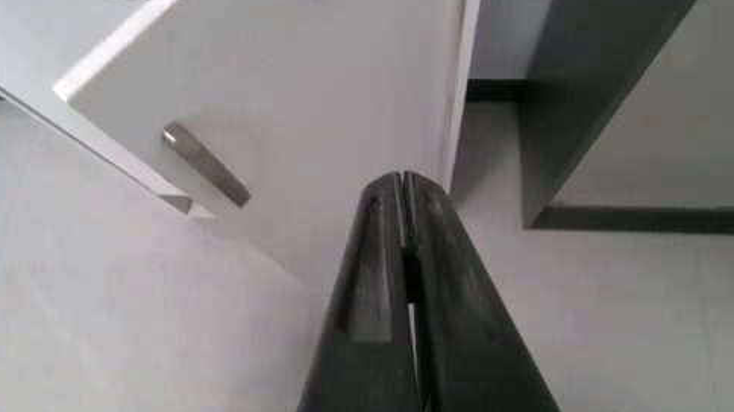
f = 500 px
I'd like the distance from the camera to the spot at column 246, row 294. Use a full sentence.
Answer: The spot at column 246, row 294 appears at a camera distance of 105 cm.
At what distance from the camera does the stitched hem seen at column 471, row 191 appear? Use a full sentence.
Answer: I don't see any stitched hem in this image.
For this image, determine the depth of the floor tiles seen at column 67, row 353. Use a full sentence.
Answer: Relative to the camera, the floor tiles seen at column 67, row 353 sits at a depth of 108 cm.
